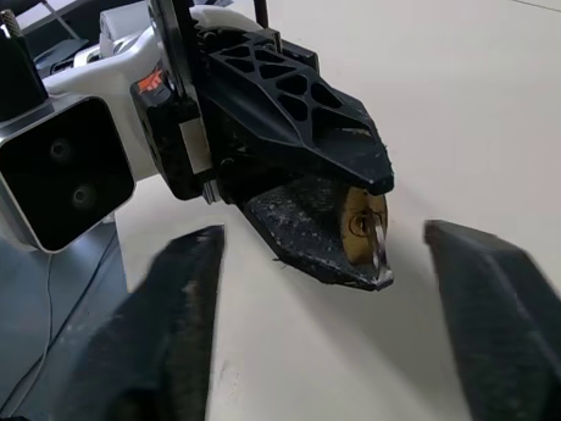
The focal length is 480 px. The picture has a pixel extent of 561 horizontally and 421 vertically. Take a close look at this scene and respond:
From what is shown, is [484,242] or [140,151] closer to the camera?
[484,242]

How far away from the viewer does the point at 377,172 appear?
100 mm

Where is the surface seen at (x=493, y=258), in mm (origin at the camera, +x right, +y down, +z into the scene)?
(33, 7, 75)

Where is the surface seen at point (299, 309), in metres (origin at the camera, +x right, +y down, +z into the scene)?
(0.009, 0.045, 0.223)

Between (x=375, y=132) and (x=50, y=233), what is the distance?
0.342 feet

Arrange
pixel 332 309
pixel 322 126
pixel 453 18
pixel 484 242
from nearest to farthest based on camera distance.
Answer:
pixel 484 242
pixel 322 126
pixel 332 309
pixel 453 18

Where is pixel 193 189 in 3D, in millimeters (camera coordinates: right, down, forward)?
(-30, -7, 168)

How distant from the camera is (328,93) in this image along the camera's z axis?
11.9cm

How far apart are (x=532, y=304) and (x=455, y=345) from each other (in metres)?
0.024

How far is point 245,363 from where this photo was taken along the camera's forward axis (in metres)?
0.214

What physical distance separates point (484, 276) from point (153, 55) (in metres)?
0.127

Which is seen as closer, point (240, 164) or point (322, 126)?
point (322, 126)

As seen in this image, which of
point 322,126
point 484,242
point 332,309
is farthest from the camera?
point 332,309

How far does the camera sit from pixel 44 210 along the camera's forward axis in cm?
14.6

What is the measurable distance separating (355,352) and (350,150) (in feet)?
0.376

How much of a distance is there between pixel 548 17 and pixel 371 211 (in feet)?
0.900

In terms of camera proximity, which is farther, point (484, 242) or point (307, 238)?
point (307, 238)

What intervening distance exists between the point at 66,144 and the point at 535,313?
132 millimetres

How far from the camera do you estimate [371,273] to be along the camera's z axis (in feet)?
0.401

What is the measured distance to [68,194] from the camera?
0.494 feet

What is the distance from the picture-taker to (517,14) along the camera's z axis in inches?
12.87

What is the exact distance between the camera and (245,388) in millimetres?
205

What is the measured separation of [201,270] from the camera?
0.080 m
